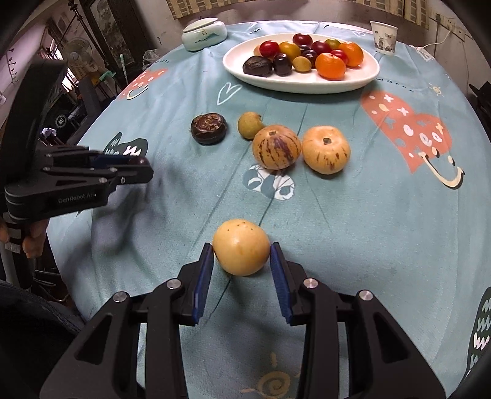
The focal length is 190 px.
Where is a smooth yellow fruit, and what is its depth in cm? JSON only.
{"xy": [241, 251], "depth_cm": 10.6}
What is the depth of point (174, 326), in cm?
5.3
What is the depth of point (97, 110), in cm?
137.4
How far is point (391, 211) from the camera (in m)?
0.124
